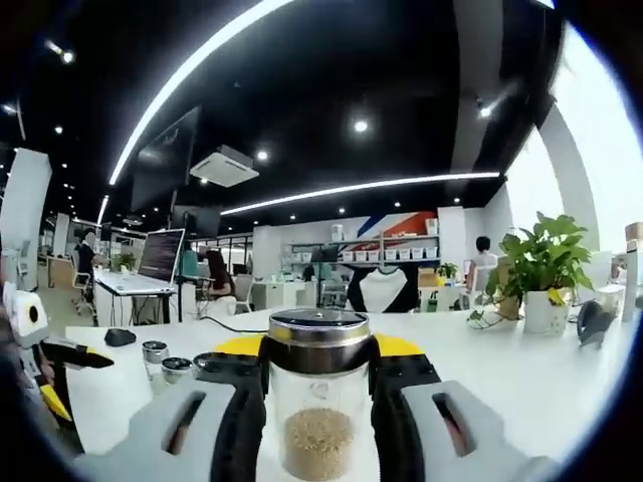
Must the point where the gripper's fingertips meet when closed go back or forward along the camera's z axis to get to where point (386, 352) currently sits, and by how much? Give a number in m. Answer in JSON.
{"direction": "back", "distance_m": 0.045}

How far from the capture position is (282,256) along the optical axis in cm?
601.4

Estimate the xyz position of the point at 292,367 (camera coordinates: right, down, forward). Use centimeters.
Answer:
(-1.2, 5.8, 8.4)

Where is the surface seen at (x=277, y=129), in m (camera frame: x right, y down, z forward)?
(-0.605, -1.630, 2.758)

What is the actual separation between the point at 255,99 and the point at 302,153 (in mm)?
1365

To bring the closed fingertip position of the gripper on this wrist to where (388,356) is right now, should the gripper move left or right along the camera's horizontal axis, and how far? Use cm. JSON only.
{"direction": "right", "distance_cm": 1.9}

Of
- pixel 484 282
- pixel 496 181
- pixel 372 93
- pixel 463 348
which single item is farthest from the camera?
pixel 496 181

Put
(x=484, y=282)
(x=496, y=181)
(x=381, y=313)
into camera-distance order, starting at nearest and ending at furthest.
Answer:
1. (x=381, y=313)
2. (x=484, y=282)
3. (x=496, y=181)

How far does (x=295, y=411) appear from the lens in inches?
3.07

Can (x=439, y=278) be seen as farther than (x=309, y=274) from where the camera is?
No

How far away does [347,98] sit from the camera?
2.17 meters

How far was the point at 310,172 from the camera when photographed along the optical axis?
3.98m

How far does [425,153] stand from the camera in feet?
10.22

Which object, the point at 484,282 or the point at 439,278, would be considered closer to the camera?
the point at 484,282

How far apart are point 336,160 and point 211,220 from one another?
247.9cm

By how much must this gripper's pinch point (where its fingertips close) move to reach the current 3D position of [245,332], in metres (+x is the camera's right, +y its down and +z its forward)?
(-0.257, 0.254, 0.504)

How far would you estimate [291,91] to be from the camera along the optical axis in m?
2.07

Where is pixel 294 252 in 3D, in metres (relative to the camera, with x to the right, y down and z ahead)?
(-0.688, 0.342, 5.976)

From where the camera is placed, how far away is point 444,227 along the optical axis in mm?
4390

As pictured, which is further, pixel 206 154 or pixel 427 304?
pixel 206 154

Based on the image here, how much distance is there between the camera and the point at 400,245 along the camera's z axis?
15.804ft

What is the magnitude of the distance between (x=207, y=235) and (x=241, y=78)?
70.81 inches

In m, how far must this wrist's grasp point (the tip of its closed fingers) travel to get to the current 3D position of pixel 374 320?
0.82

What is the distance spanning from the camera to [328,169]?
3.86 m

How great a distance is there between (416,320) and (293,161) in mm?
3437

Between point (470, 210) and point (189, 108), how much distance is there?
591.2 centimetres

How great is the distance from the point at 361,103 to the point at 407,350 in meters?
2.84
